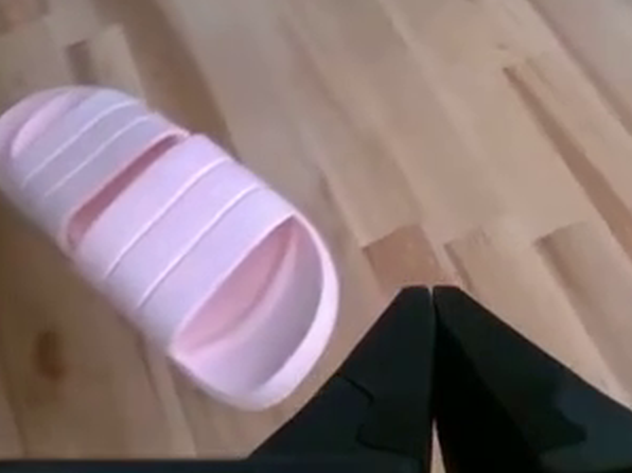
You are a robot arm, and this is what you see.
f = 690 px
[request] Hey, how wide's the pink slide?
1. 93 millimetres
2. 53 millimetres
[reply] 1
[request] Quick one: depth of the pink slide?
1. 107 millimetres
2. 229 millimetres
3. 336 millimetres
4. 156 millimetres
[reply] 3
